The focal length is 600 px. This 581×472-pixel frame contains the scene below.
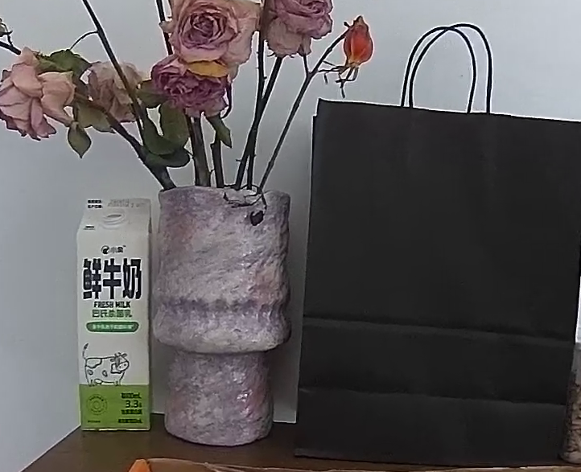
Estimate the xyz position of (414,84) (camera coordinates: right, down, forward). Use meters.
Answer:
(0.131, -0.165, 0.622)

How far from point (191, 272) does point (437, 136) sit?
254mm

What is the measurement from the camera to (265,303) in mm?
543

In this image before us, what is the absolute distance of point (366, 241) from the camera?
20.99 inches

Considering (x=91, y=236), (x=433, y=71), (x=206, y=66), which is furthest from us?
(x=433, y=71)

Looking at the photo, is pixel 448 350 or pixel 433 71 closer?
pixel 448 350

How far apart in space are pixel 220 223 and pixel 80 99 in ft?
0.547

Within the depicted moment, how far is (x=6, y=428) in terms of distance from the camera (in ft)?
2.224

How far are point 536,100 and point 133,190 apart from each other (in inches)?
18.03

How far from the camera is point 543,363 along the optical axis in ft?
1.661

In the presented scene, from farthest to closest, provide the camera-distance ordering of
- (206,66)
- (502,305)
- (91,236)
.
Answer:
(91,236) → (502,305) → (206,66)

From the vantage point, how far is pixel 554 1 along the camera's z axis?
24.28 inches

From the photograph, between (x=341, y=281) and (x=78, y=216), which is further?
(x=78, y=216)

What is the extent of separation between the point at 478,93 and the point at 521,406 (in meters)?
0.329

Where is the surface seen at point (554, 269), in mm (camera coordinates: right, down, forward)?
(237, 22, 506)

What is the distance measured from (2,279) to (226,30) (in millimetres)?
434

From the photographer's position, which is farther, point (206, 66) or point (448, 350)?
point (448, 350)

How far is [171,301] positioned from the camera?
21.24 inches

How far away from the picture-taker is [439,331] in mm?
522

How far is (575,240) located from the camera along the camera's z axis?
50.0 centimetres

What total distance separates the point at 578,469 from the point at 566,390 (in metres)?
0.193

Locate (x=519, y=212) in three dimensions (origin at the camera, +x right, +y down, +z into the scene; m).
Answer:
(0.205, -0.027, 0.516)

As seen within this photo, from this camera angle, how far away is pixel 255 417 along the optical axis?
56.0cm
